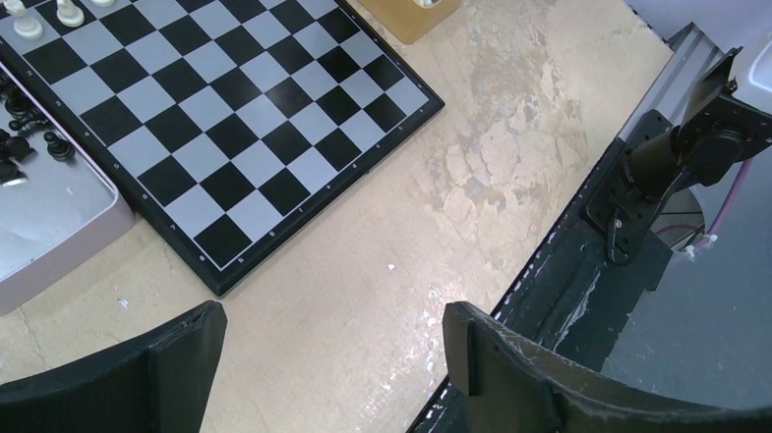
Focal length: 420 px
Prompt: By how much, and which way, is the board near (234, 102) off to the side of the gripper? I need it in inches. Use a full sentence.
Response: Taken left-right from the claw, the board is located 3.9 in to the left.

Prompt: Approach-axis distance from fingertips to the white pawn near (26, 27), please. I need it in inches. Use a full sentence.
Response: Looking down the gripper's axis, the fingertips are behind the white pawn near (26, 27) by 10.0 in.

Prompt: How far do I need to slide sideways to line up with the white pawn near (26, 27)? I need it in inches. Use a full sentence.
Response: The left/right displacement of the white pawn near (26, 27) relative to the tool tip is 9.7 in to the left.

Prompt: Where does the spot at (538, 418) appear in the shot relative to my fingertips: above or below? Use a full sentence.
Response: The spot at (538, 418) appears below the fingertips in the shot.

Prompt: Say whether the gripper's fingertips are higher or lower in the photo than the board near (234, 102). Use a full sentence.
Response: In the photo, the gripper's fingertips appear lower than the board near (234, 102).

